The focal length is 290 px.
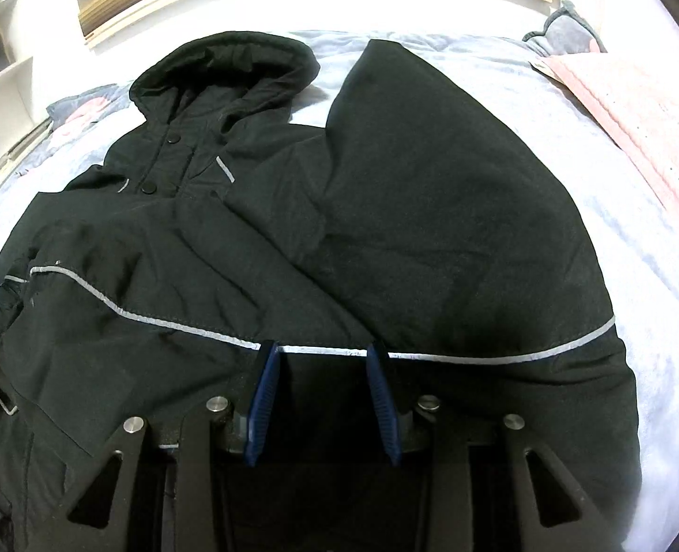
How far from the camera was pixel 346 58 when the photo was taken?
0.426 m

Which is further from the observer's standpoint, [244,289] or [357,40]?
[357,40]

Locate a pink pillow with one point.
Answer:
(645, 104)

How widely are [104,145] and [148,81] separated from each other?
147 mm

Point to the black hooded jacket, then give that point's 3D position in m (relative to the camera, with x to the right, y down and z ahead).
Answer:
(373,227), at (0.017, -0.024, 0.140)

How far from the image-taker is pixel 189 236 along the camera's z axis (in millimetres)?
151

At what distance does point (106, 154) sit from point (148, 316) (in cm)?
26.1

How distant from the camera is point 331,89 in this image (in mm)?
339

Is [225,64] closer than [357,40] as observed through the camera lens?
Yes

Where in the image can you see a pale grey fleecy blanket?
(617, 208)

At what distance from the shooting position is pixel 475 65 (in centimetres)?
39.5

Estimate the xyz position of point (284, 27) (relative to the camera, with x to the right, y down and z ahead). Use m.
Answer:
(-0.136, -0.663, 0.543)

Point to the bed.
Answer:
(645, 264)

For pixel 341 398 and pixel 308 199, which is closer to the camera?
pixel 341 398

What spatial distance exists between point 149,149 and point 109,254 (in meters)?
0.162

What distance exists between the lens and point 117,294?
136 millimetres

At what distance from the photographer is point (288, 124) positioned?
0.218m

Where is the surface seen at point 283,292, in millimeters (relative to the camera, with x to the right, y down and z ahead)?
(-26, 8, 132)

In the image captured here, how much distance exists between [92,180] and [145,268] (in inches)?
8.04

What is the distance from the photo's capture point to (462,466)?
0.053 meters

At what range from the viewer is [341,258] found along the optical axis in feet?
0.460
